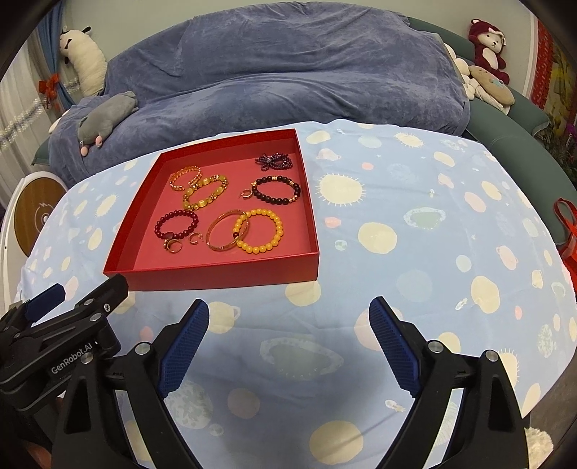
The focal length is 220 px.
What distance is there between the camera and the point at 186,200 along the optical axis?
306mm

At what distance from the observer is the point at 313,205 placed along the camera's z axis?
0.928 ft

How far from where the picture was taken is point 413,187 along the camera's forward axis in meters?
0.294

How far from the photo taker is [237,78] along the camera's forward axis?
0.894 m

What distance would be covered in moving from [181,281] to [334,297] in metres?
0.154

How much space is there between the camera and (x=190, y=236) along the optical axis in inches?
10.52

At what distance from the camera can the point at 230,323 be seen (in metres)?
0.202

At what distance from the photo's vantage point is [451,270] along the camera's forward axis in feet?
0.689

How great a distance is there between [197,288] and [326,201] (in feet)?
0.625

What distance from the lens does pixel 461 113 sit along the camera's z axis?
28.10 inches

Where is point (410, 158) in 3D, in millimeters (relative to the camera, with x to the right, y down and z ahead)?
(218, -153, 340)

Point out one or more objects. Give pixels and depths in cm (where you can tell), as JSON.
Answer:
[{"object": "dark red bead bracelet", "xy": [177, 224]}, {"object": "orange bead bracelet", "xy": [258, 231]}, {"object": "gold bangle", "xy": [225, 231]}, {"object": "red bag", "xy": [571, 259]}, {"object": "shallow red tray", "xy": [224, 276], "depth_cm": 20.1}, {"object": "yellow bead bracelet", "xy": [206, 195]}]

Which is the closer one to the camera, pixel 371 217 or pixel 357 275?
pixel 357 275

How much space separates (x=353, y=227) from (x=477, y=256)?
178mm

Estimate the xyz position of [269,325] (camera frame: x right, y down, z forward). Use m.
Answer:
(-0.019, 0.078, 0.199)

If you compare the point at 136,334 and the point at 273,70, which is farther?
the point at 273,70

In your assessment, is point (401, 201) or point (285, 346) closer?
point (285, 346)

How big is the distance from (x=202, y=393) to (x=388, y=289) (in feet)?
0.685
